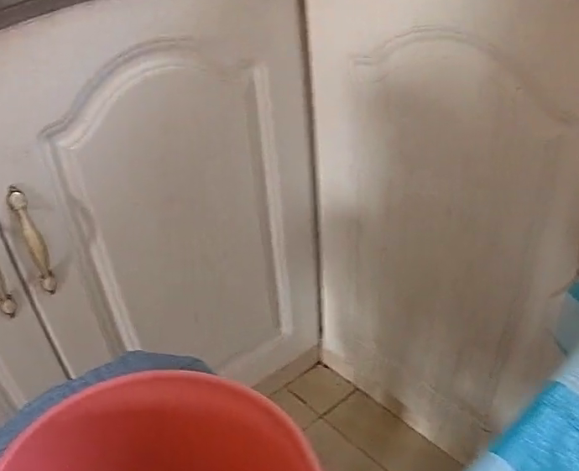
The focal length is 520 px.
Q1. How far away does the spot at pixel x=328, y=468 sit from the point where this was shot? Answer in m.
A1. 0.787 meters

Q2. Is it the case that the spot at pixel x=435, y=216 is closer to the camera than the spot at pixel x=220, y=442?
A2. no

Q3. Quick check: how far is the spot at pixel x=435, y=216 from the spot at pixel x=328, y=468? Answer in m.
A3. 0.463 meters

Q4. Please report the distance between the lens and the spot at pixel x=252, y=443. Answer in m.
A4. 0.317 meters

Q5. The spot at pixel x=164, y=285 nearer to the lens than the spot at pixel x=306, y=470?
A5. no

Q6. What's the distance to the spot at pixel x=384, y=430 from the camera position? Answer in m.
A6. 0.845 meters

Q7. Please give distance of the spot at pixel x=252, y=443 from the spot at pixel x=220, y=442. Answer in m.
A7. 0.033 meters

